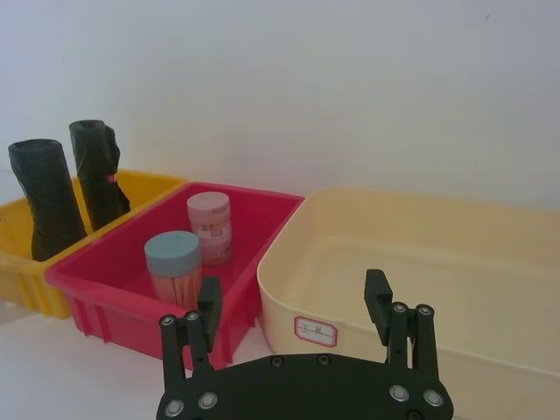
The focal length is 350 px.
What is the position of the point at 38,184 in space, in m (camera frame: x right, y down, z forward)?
(-0.246, -0.026, 0.345)

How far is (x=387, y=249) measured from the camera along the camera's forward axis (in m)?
0.458

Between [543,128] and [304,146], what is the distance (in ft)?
0.959

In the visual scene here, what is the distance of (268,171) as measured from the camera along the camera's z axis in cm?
53.8

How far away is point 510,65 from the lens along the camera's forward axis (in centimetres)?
38.2

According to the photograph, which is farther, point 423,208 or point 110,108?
point 110,108

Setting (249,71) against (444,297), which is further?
(249,71)

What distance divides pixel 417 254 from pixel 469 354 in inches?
9.97

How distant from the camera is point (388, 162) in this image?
0.473m

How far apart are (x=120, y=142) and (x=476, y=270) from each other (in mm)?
590

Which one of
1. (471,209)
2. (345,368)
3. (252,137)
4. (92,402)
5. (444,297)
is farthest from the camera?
(252,137)

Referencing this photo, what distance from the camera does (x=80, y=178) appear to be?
0.439 metres

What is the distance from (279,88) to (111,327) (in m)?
0.358

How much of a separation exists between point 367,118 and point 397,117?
38 millimetres

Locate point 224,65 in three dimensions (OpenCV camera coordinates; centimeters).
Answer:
(-8.2, -20.8, 49.1)

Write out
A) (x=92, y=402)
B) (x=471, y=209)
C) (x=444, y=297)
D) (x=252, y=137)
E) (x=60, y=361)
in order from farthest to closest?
1. (x=252, y=137)
2. (x=471, y=209)
3. (x=444, y=297)
4. (x=60, y=361)
5. (x=92, y=402)

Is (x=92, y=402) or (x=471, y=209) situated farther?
(x=471, y=209)

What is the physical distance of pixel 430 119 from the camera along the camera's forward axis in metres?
0.433

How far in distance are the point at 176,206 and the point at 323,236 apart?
20.2 centimetres

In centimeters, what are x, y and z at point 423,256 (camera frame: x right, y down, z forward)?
(18.5, 6.1, 44.5)

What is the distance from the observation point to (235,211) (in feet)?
1.567

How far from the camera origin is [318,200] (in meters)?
0.447

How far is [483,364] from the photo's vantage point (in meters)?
0.205
